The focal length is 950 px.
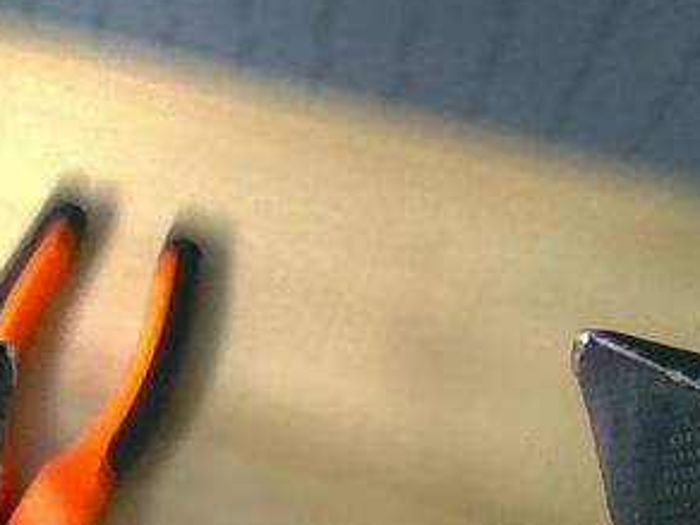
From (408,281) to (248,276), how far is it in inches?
1.88

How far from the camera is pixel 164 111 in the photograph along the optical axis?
31.2cm

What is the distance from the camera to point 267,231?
291 mm

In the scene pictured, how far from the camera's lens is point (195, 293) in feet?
0.884

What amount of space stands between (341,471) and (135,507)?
56 mm

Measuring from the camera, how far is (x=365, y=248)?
0.292 meters

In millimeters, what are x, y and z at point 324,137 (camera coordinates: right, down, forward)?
(-9, -41, 312)

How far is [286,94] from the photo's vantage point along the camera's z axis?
1.054ft

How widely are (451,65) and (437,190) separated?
0.038 m

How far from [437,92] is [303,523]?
14.5cm

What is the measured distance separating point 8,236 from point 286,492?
116 millimetres

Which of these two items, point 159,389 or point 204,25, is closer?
point 159,389

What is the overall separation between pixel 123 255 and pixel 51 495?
0.285 ft

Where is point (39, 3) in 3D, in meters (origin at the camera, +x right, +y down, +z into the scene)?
(-0.105, -0.089, 0.312)

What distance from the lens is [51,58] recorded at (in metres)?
0.319

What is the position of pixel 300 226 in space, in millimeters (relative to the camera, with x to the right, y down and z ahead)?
(-16, -11, 293)

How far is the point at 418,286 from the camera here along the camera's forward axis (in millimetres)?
287

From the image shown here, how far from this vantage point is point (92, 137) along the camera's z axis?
302 millimetres

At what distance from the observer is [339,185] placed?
30.3cm
